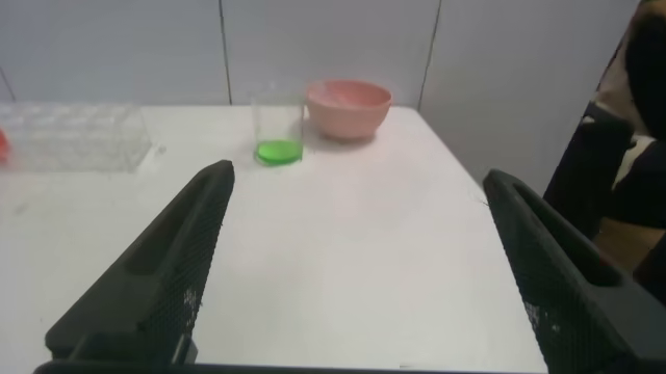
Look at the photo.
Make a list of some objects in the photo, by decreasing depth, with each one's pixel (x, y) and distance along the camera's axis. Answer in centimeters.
pink bowl: [340, 109], 50.5 cm
clear glass cup: [278, 114], 45.9 cm

